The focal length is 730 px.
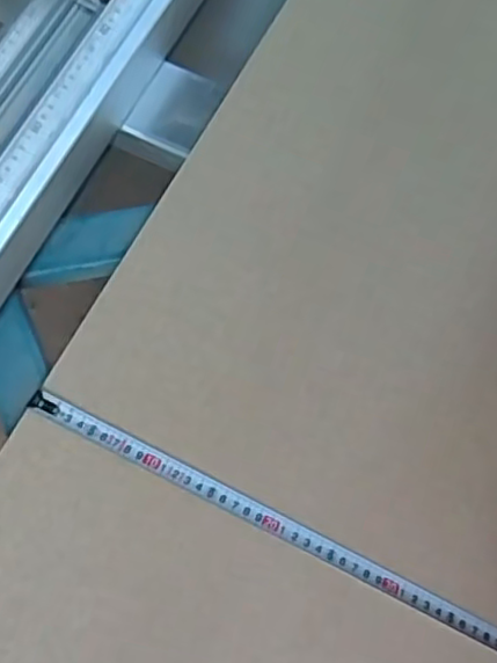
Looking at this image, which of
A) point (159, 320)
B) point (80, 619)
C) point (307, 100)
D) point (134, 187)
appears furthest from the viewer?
point (134, 187)

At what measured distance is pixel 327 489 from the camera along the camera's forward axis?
0.544 m

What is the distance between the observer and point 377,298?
1.909 feet

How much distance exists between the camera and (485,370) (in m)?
0.563

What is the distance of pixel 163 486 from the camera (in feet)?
1.774

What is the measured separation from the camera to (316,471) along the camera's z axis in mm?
548

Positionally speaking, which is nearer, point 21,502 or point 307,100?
point 21,502

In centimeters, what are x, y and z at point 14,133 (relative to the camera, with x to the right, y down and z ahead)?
(-17.2, -14.6, 56.8)

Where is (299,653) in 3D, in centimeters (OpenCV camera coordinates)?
(3.7, 23.0, 51.4)

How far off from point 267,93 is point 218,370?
244mm

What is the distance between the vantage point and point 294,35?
665 mm

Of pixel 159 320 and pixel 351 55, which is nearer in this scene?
pixel 159 320

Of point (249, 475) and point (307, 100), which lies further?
point (307, 100)

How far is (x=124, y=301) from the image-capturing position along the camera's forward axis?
576 mm

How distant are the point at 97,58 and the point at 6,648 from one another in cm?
43.8

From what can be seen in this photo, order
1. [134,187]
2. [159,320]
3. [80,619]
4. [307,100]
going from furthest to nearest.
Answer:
[134,187]
[307,100]
[159,320]
[80,619]

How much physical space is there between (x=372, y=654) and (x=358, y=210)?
34.7cm

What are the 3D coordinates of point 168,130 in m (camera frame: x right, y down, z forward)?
(-0.067, -0.173, 0.644)

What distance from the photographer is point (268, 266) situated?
0.591 metres

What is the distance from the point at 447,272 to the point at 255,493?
0.236 meters

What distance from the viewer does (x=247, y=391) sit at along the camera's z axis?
1.851 ft

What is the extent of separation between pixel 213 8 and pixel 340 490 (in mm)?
741

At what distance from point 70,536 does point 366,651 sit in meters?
0.229
